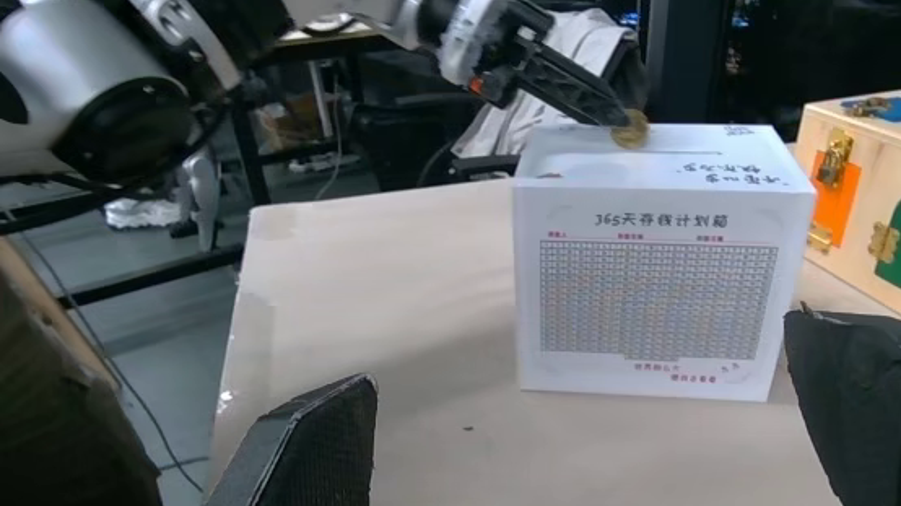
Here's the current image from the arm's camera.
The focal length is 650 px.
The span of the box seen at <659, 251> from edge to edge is 157 mm.
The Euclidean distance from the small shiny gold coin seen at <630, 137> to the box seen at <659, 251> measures 94 mm.
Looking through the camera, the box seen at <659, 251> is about 360 mm away.
